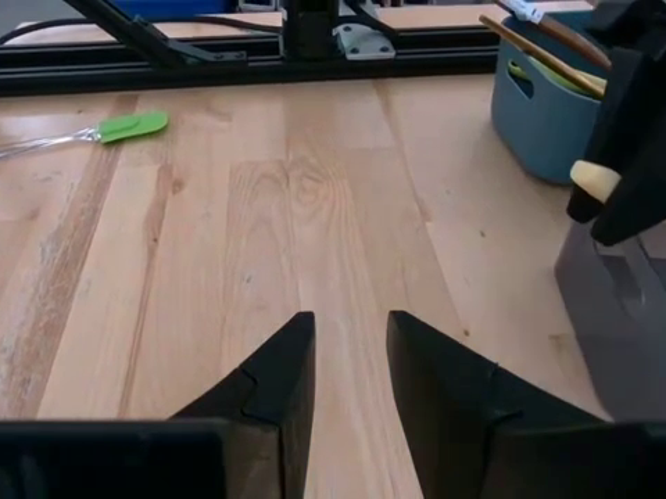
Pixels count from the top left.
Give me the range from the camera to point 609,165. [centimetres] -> 21.6 centimetres
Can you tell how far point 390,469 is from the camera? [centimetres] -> 21.3 centimetres
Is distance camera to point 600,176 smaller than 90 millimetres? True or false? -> false
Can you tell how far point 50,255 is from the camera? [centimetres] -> 29.2 centimetres
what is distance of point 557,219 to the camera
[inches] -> 13.1 inches
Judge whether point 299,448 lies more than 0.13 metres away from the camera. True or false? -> false
